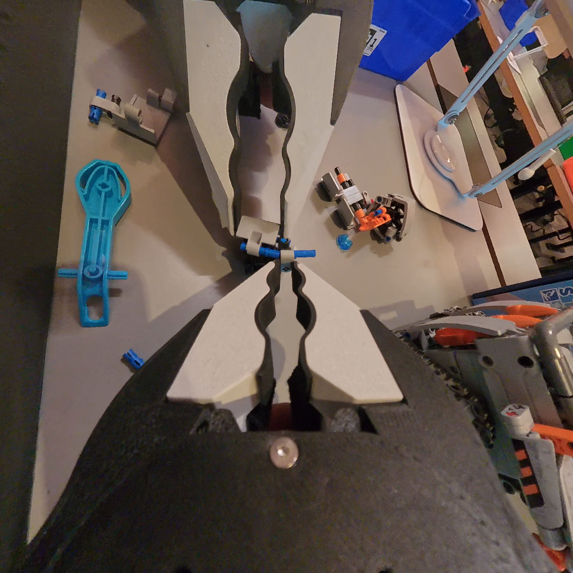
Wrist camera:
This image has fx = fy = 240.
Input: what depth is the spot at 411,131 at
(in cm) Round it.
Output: The camera is 35 cm from the spot at 411,131.
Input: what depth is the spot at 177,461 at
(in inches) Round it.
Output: Roughly 2 in.
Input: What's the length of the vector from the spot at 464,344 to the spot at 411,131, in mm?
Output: They're about 331 mm apart.
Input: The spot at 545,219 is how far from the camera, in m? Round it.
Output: Close to 2.59 m.
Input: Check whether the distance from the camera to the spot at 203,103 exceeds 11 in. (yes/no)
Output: No.
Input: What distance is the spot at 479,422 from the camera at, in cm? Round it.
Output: 13 cm, roughly.
